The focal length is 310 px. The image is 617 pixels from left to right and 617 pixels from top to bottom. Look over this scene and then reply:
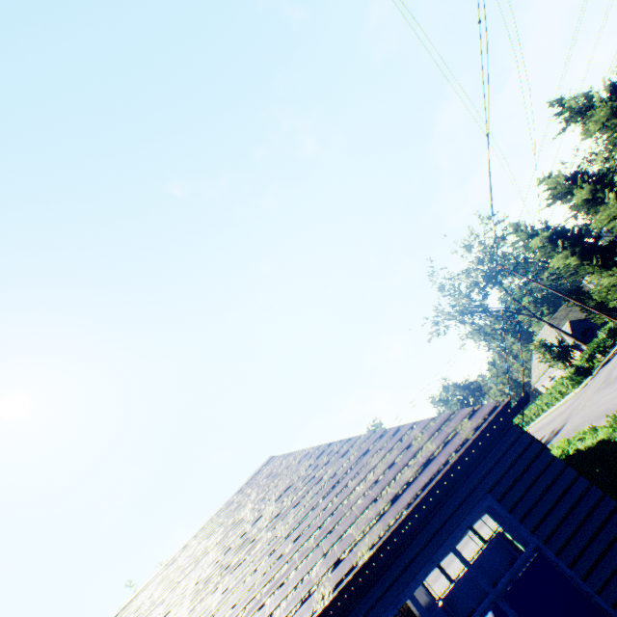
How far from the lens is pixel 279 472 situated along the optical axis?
9711 mm

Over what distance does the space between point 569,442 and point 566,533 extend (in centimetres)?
657

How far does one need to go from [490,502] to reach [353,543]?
2318mm

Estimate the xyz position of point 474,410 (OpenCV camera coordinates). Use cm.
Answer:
(301, 184, 558)

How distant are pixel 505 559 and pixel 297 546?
11392mm

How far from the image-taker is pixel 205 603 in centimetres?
705

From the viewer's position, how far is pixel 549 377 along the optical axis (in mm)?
55844

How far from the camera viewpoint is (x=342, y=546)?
5.35 metres

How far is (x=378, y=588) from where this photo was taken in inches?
187

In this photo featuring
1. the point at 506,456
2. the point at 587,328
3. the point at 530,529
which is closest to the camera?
the point at 530,529

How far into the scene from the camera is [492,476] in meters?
4.98

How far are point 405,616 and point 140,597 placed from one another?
874cm

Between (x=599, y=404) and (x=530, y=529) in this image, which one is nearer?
(x=530, y=529)

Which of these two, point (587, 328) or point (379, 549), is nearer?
point (379, 549)

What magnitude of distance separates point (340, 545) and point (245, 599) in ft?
8.40

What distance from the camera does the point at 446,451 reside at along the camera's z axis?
5.29 meters

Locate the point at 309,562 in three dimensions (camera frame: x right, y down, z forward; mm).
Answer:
(26, 4625, 5617)

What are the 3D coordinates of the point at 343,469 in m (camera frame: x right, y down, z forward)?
(0.82, 3.76, 7.18)

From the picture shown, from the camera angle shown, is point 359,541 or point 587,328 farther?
point 587,328

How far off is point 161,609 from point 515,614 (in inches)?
350

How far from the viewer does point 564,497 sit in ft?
15.0

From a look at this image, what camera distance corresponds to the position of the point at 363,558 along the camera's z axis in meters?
4.82

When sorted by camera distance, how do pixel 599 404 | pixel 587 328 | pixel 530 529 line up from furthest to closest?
pixel 587 328, pixel 599 404, pixel 530 529
